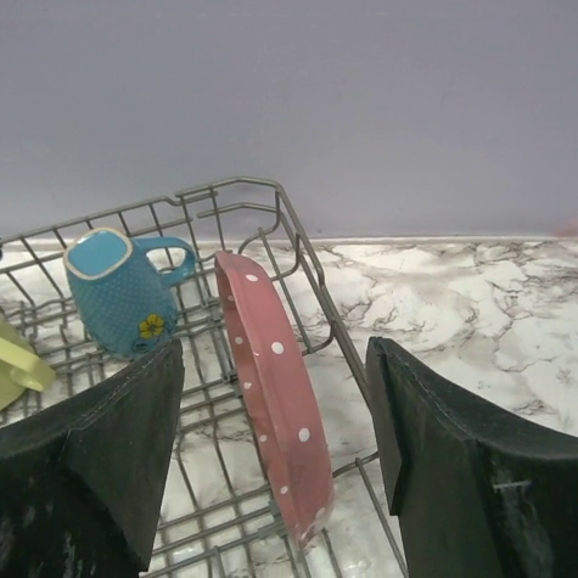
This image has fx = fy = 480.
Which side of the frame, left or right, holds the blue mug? left
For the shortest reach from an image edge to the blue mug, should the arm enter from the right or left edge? left
